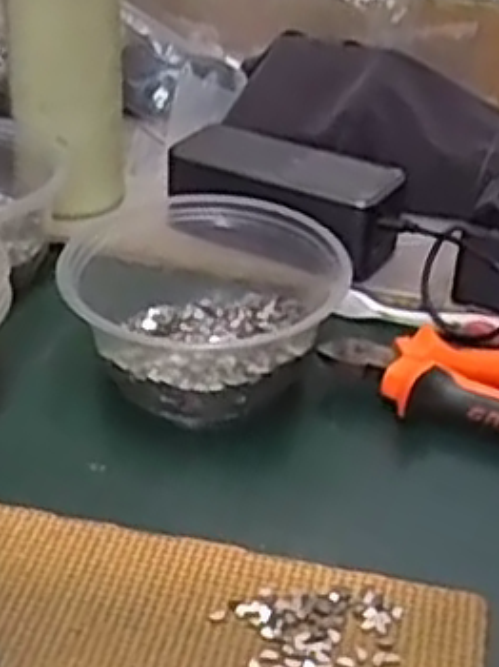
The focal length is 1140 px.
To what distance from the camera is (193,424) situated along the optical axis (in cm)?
54.9

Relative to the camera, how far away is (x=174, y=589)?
1.452 feet

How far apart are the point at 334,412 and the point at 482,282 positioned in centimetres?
10.9

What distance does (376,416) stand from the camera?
55.6 cm

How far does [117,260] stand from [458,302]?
0.192m

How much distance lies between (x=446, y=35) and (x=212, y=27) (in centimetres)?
16.4

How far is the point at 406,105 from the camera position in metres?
0.689

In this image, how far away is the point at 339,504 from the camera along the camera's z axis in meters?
0.524

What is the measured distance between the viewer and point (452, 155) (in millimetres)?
673

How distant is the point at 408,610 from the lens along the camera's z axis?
43.3cm

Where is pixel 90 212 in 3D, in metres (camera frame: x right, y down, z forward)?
(-0.095, -0.071, 0.690)

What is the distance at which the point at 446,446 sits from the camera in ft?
1.770

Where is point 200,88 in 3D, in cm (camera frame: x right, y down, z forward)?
(-3.3, -16.2, 78.2)

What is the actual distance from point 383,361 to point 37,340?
0.167m

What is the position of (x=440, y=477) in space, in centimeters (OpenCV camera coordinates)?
(8.9, 6.8, 53.2)

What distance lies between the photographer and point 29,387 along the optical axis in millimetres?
533
